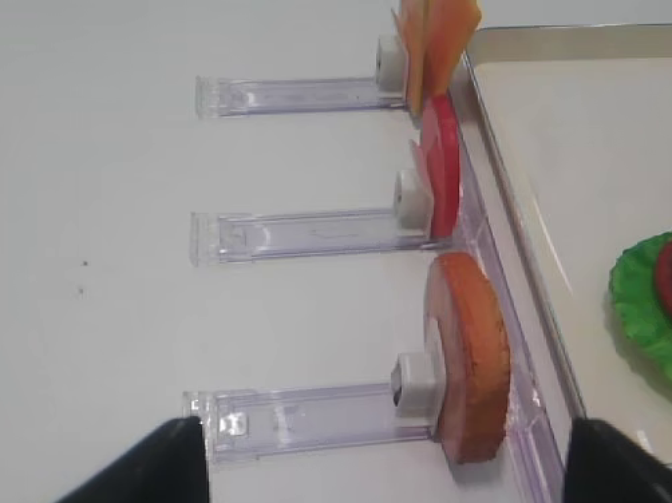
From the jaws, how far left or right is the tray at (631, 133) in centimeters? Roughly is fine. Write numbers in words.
nineteen centimetres right
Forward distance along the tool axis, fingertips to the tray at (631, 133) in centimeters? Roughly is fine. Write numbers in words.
thirty-nine centimetres
